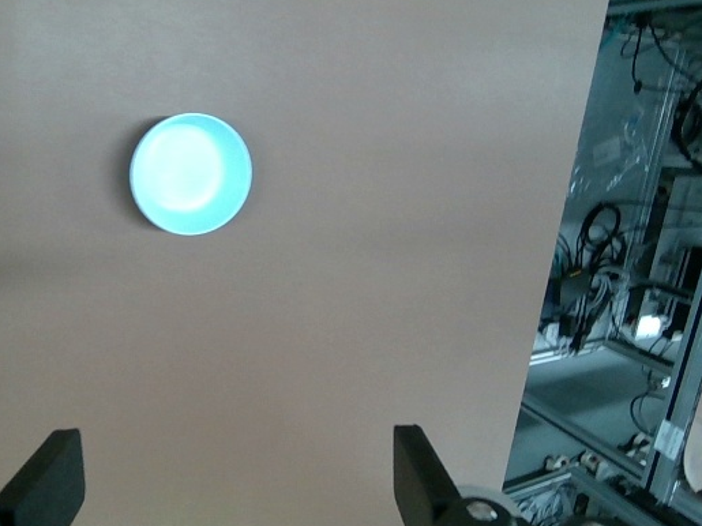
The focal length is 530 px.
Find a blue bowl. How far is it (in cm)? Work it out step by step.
Location: (191, 175)
Endpoints: (128, 174), (251, 174)
Apparent span = 251 - 128 = 123 px
Real span ≈ 12.2 cm
Distance from the camera = focal length · real span / apparent span = 530 · 12.2 / 123 = 52.6 cm
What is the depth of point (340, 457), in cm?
76.2
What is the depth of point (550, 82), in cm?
72.4
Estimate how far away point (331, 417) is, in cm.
73.4
